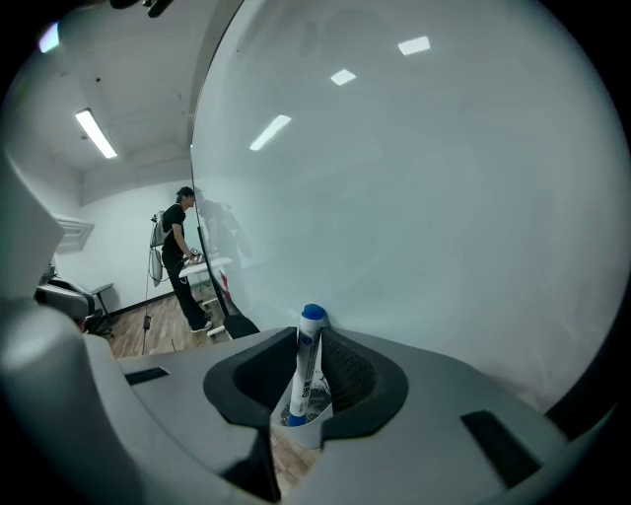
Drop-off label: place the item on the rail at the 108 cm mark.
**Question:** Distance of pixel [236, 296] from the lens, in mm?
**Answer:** Depth: 353 millimetres.

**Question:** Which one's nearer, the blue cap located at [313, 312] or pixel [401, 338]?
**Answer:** Pretty sure it's pixel [401, 338].

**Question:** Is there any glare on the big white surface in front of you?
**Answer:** Yes, several ceiling lights reflect in it.

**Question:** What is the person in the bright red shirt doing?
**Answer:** The shirt is black; they're standing at a small table.

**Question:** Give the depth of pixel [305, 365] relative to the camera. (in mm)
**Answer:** Roughly 103 millimetres from the viewpoint.

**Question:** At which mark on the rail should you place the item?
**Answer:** It should go at the 108 cm mark.

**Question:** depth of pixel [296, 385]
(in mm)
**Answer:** 106 millimetres from the camera.

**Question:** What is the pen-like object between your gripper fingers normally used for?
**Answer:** It is a marker, normally used for writing or drawing.

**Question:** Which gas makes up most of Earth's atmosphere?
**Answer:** Nitrogen.

